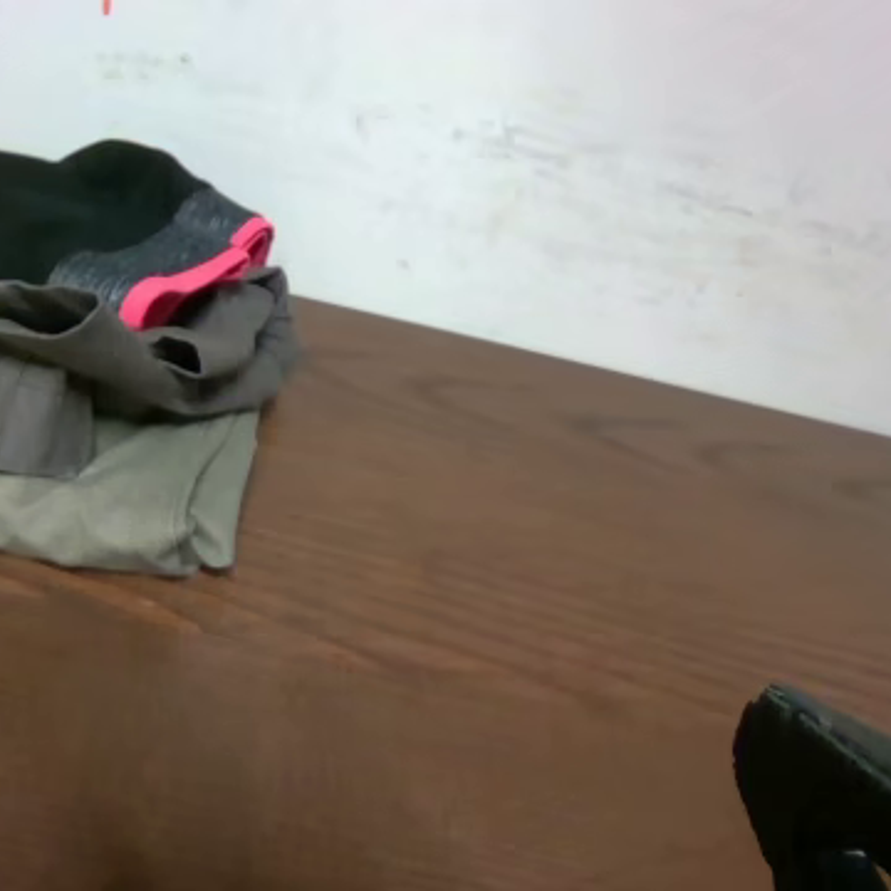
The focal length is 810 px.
### How far am I from the cloth seen at (x=105, y=223), measured at the fingertips? I need it in centimetres. Digits only.
35.9

